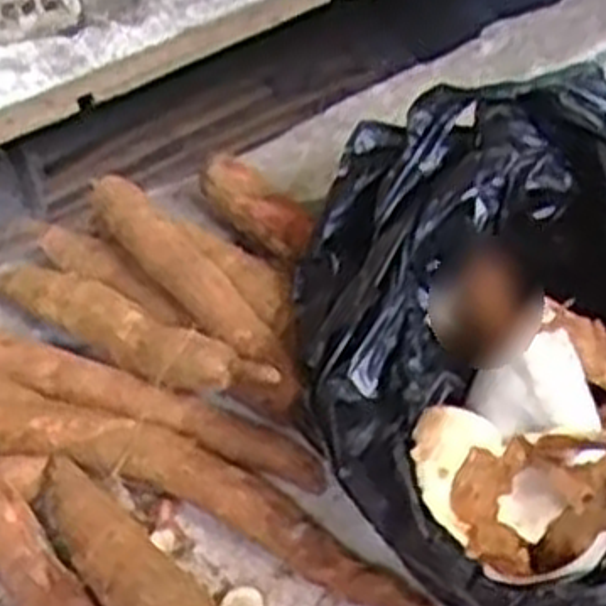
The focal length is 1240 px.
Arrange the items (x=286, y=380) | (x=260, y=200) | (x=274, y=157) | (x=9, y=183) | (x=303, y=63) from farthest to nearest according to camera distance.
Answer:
(x=303, y=63) → (x=9, y=183) → (x=274, y=157) → (x=260, y=200) → (x=286, y=380)

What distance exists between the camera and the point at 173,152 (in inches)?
68.57

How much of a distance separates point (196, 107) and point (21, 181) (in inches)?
10.90

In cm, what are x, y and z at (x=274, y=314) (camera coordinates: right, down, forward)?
(-1.5, 0.6, 64.8)

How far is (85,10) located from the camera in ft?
2.99

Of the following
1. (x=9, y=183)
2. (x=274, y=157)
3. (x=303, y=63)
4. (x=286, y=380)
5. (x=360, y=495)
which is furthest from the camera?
(x=303, y=63)

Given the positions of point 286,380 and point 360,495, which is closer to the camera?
point 360,495

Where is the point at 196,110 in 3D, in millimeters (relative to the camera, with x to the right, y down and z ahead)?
(-147, -266, 1726)

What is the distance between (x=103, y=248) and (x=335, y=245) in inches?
6.09

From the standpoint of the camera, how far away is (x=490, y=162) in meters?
0.61

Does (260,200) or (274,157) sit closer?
(260,200)

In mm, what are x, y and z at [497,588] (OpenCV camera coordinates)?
(76, 112, 486)

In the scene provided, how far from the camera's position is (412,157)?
2.050 ft

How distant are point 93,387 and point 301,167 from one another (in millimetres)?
224

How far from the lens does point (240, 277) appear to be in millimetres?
674

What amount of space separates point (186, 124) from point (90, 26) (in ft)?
2.69

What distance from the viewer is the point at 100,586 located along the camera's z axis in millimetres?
573

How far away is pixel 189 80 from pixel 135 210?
101.9 centimetres

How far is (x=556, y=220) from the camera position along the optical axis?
0.64 meters

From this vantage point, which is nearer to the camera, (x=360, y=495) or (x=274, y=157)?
(x=360, y=495)

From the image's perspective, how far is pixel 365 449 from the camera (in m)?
0.55

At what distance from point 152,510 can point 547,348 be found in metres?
0.21

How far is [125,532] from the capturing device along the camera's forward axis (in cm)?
57.2
